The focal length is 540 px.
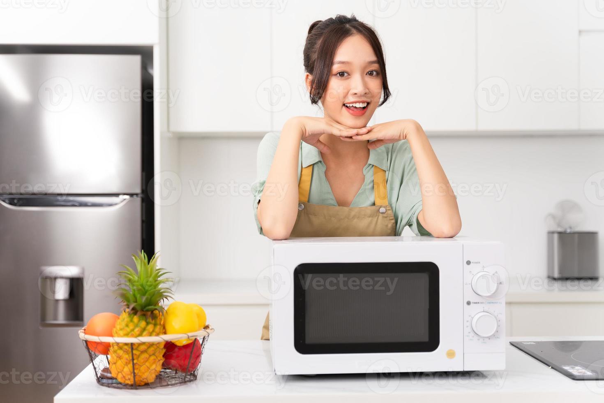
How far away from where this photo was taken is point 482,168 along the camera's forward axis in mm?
2359

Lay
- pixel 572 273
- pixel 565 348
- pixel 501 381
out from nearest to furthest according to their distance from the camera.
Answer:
pixel 501 381, pixel 565 348, pixel 572 273

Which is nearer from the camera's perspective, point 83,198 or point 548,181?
point 83,198

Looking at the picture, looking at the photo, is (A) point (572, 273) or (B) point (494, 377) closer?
(B) point (494, 377)

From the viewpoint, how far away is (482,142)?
236 centimetres

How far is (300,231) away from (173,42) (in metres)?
1.22

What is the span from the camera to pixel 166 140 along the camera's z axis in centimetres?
208

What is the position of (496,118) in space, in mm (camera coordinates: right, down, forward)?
(762, -323, 2094)

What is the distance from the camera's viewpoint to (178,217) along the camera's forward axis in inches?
91.6

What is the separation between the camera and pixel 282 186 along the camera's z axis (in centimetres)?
103

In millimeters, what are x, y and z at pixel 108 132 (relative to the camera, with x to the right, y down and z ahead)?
(-685, -243, 1895)

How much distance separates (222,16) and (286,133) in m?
1.17

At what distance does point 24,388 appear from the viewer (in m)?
1.85

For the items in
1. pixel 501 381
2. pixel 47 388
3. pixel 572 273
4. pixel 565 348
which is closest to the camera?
pixel 501 381

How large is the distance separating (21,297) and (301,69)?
4.27 ft

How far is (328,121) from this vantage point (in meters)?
1.11

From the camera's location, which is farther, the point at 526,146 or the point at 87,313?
the point at 526,146

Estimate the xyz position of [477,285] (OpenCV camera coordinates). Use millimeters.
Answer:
(268, 128, 819)

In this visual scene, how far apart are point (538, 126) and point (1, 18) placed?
2.04 metres

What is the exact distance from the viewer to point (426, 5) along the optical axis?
6.75 feet

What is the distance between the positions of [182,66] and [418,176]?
1.27m

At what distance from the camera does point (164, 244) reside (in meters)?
2.00

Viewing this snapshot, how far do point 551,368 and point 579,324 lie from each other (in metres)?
1.24
